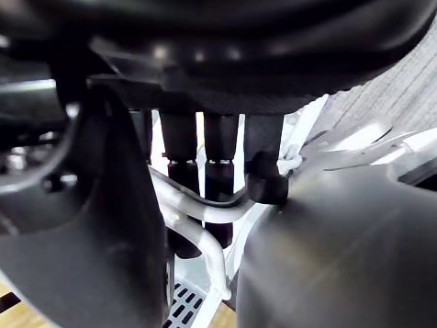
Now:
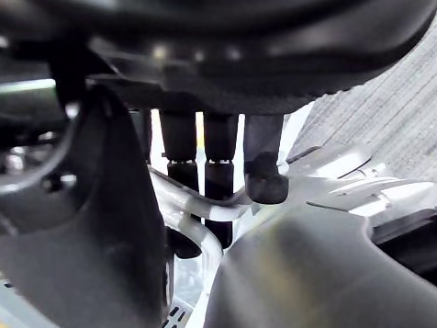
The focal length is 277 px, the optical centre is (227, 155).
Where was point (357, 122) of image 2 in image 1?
[366, 103]
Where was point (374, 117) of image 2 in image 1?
[382, 96]
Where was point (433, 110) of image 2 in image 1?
out of view
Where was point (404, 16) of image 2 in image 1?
on the gripper
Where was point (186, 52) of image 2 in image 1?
on the gripper
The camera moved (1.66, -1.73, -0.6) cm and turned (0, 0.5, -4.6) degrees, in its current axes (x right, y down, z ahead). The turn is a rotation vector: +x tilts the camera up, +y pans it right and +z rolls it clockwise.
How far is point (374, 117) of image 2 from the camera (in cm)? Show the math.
Same point in image 1: (382, 96)
Lens distortion: small
Without the rotation = (382, 96) rotated by (0, -0.5, 4.6) degrees = (383, 109)
Parallax in x = 383 - 374 = 9 px, too small to triangulate
Depth ~ 60.6 cm
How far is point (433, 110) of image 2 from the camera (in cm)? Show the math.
Same point in image 1: out of view, so can't triangulate
Depth ~ 57.8 cm
